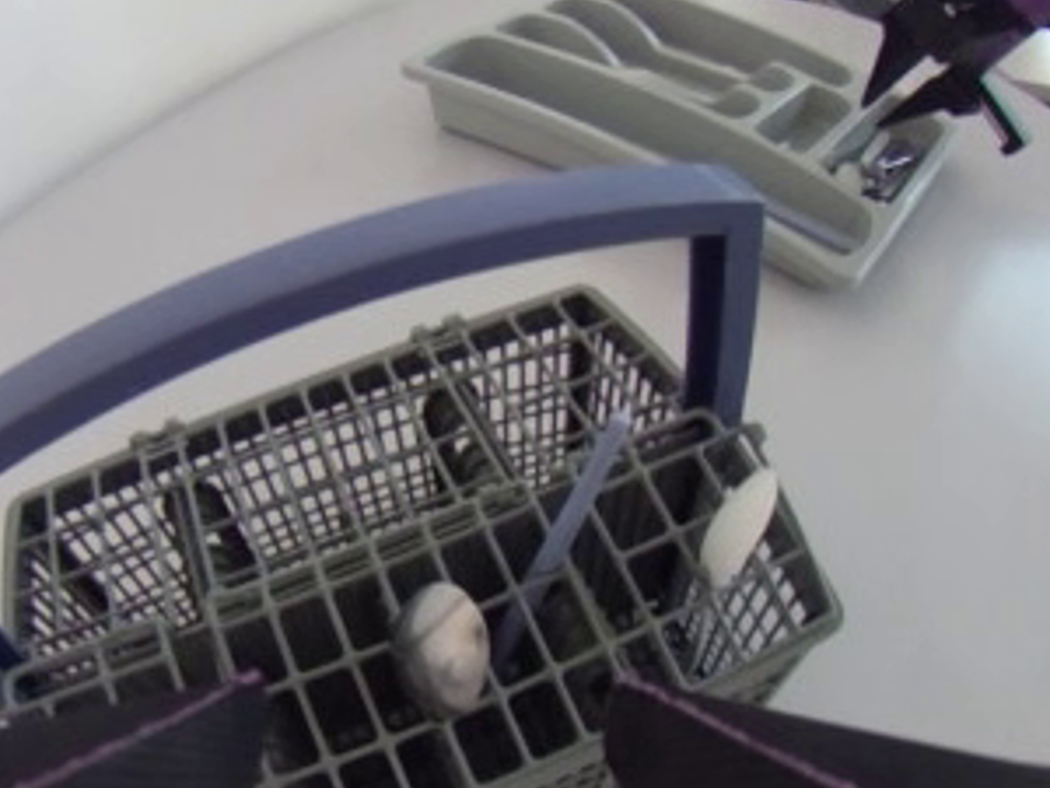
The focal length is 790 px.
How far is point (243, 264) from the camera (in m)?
0.135
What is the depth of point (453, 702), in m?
0.178
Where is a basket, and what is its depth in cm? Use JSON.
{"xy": [229, 506], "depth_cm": 24.3}
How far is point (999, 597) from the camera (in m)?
0.305
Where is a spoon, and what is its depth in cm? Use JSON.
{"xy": [442, 639], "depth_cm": 17.7}
